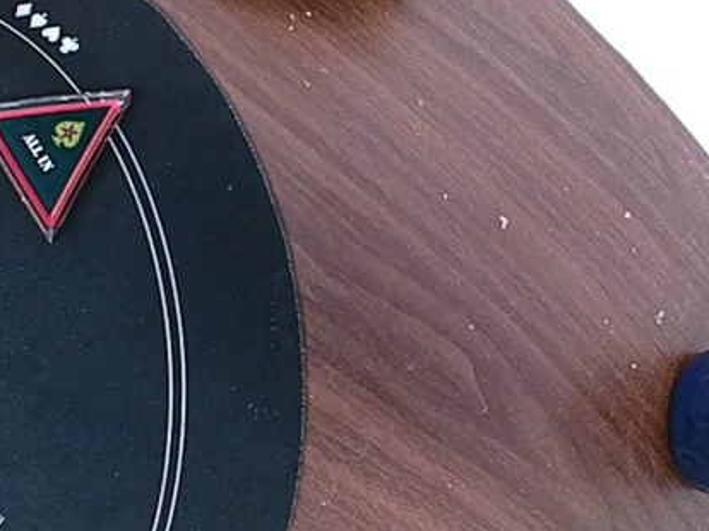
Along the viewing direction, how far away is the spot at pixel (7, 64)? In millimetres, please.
roughly 213 millimetres
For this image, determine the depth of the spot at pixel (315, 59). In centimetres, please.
roughly 25.9 centimetres
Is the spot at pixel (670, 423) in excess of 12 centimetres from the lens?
yes
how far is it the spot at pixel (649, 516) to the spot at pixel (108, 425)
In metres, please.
roughly 0.274 metres
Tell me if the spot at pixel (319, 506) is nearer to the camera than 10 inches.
yes
